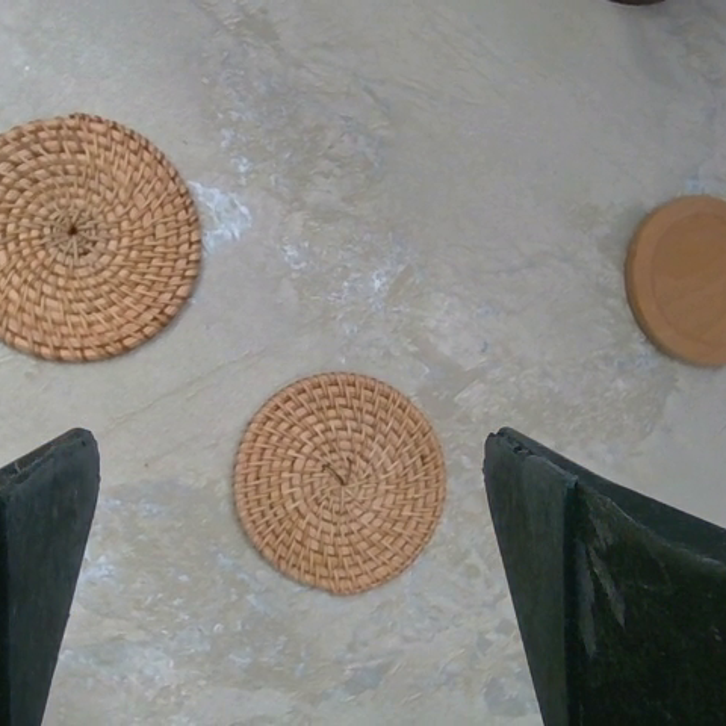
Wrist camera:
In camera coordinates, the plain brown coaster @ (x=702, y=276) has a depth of 34 cm.
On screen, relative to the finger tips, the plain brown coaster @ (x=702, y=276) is higher.
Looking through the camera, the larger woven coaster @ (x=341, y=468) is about 30 cm away.
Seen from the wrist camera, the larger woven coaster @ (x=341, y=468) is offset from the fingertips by 2 cm right.
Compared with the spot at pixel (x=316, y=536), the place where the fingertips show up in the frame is higher.
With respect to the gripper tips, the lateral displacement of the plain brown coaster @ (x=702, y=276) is 21 cm right.
